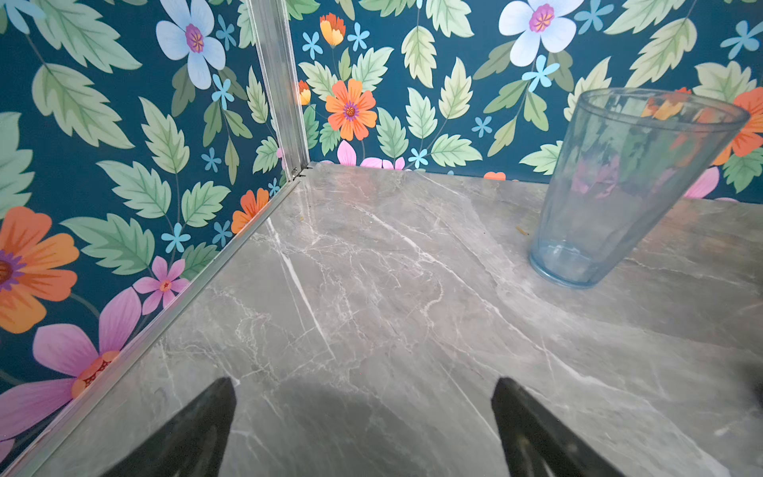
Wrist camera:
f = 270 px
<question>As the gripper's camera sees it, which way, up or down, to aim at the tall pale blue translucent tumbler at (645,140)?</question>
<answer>Up.</answer>
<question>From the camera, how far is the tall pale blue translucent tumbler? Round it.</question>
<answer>6 inches.</answer>
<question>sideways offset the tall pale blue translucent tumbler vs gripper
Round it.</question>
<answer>Right by 7 inches.</answer>
